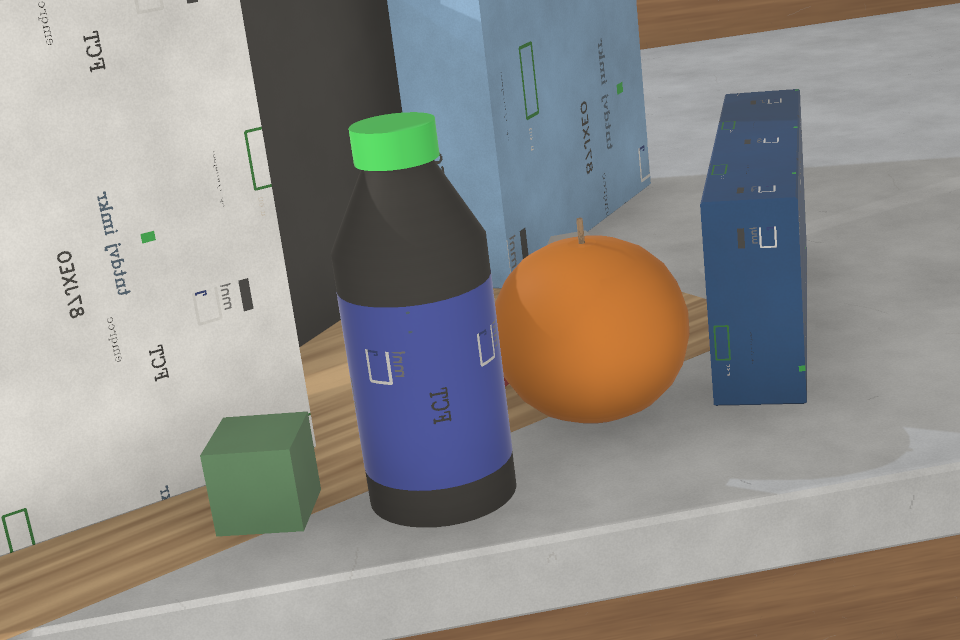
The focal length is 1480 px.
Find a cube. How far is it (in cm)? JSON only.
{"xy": [261, 474], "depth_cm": 53.6}
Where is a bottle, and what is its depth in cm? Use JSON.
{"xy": [420, 333], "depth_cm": 50.8}
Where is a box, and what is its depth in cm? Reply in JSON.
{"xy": [757, 251], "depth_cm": 57.6}
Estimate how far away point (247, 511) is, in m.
0.542
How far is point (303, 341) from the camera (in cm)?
72.7
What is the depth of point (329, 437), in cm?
61.9
